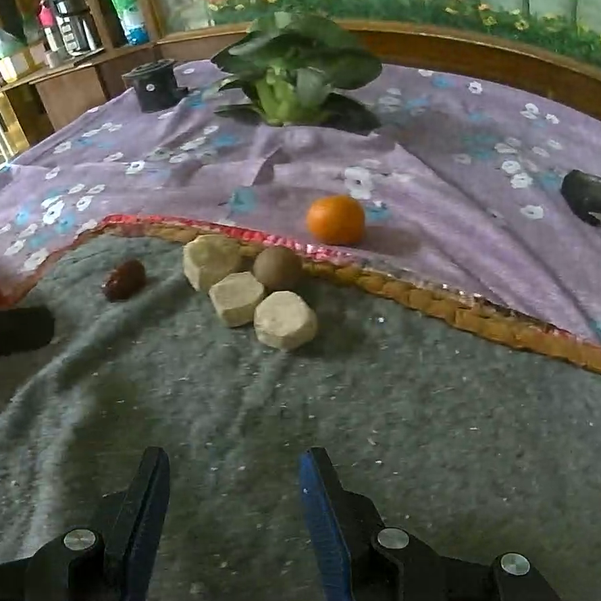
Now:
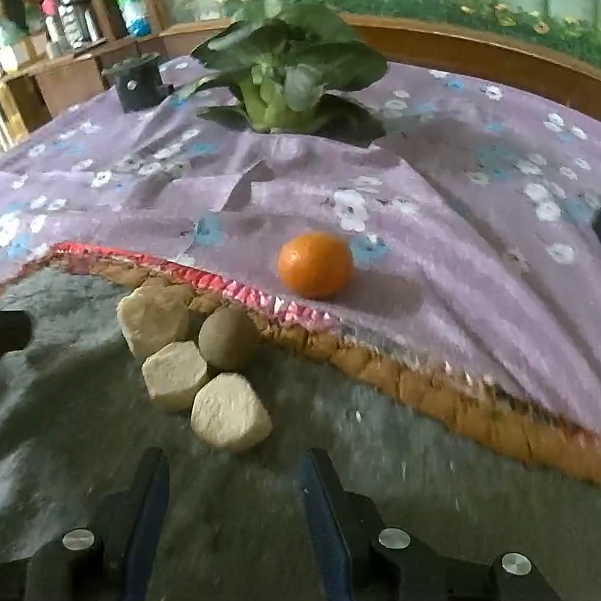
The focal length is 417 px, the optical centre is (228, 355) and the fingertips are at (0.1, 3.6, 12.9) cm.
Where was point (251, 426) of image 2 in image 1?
[304, 323]
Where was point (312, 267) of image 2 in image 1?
[335, 221]
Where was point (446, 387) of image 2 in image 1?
[445, 299]
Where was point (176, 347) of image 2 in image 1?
[236, 276]
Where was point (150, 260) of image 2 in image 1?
[199, 223]
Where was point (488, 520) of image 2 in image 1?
[491, 393]
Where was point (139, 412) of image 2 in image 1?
[206, 331]
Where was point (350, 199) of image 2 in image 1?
[358, 174]
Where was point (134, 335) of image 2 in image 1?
[201, 270]
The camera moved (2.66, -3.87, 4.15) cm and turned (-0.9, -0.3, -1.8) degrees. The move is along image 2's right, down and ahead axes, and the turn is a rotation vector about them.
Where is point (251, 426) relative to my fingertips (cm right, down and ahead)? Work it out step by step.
Match in image 1: (304, 323)
Lens distortion: small
Without the rotation = (304, 323) rotated by (0.9, 0.3, 1.8) degrees = (307, 319)
Parallax in y = 319 − 426 = -107 px
Pixels from centre = 319 − 355 = -36 px
Depth = (focal length × move down − pixels from centre × move ahead) ÷ parallax = (417 × (-3.87) − (-36) × 4.15) ÷ (-107) = (-1613.79 − (-149.4)) ÷ (-107) = -1464.39 ÷ (-107) = 13.7 cm
Right of the camera = (x − centre x) × depth ÷ focal length = (251 − 228) × 13.7 ÷ 417 = 0.8 cm
Down from the camera = (y − centre y) × depth ÷ focal length = (426 − 355) × 13.7 ÷ 417 = 2.3 cm
From the fingertips = (right, down, depth) − fingertips = (0.8, 2.3, 13.7) − (0.1, 3.6, 12.9) = (0.7, -1.3, 0.8) cm
Is that point where the fingertips would close? maybe
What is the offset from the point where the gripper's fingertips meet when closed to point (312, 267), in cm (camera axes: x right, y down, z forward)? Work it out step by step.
Match in image 1: (335, 221)
Lens distortion: too large to triangulate
Depth by eye ≈ 17.2 cm
Right of the camera ≈ 3.6 cm
Down from the camera ≈ -3.7 cm
From the fingertips = (right, down, depth) − fingertips = (3.6, -3.7, 17.2) − (0.1, 3.6, 12.9) = (3.5, -7.3, 4.3) cm
Is that point where the fingertips would close? no
